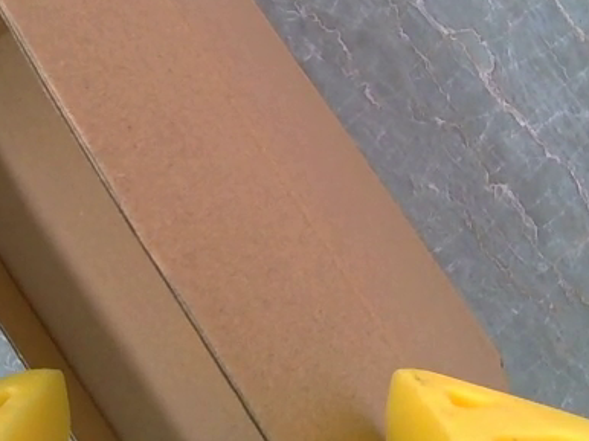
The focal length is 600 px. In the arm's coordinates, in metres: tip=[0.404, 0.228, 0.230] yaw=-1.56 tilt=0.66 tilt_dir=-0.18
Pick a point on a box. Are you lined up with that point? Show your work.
Box: pixel (167, 220)
Going straight down, the gripper lands at: (228, 397)
Gap right in the image ≈ -0.011 m
Gap up in the image ≈ 0.027 m
Image right, in the arm's axes = (cos(yaw), sin(yaw)) = (cos(-1.56), sin(-1.56)) = (0.011, -1.000)
Image up, in the arm's axes = (-sin(yaw), cos(yaw)) = (1.000, 0.011)
Move = gap right × image right + gap up × image up = -0.011 × (0.011, -1.000) + 0.027 × (1.000, 0.011) = (0.027, 0.011) m
Target = tip + move = (0.404, 0.228) + (0.027, 0.011) = (0.431, 0.239) m
Distance to move = √(0.027² + 0.011²) = 0.029 m
Lined up (within 0.02 m)? 0.029 ≥ 0.02, so no
